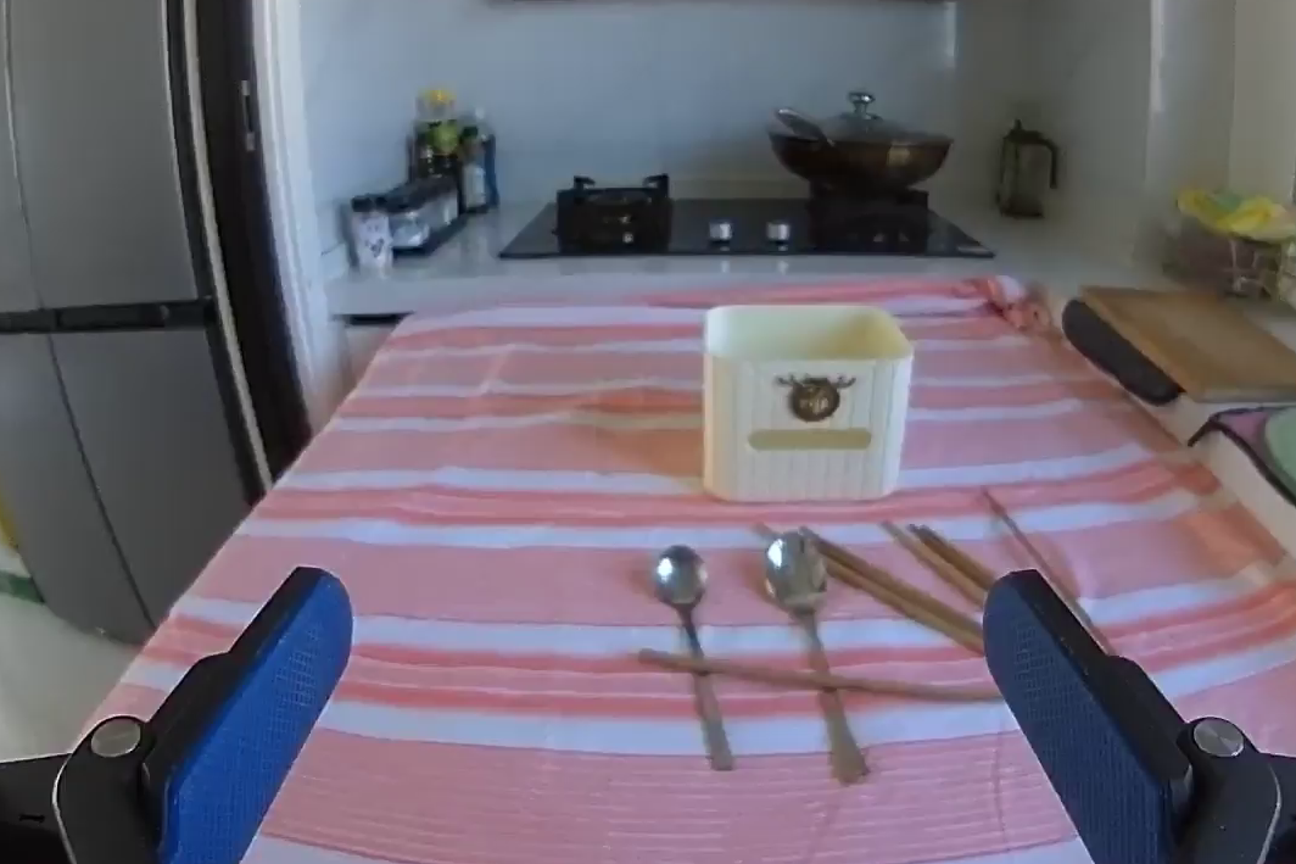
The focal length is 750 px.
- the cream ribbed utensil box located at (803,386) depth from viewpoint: 0.551 m
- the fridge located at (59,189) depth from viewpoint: 0.919 m
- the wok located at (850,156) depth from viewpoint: 1.106 m
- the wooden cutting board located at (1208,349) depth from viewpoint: 0.659 m
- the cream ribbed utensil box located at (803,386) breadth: 0.156 m
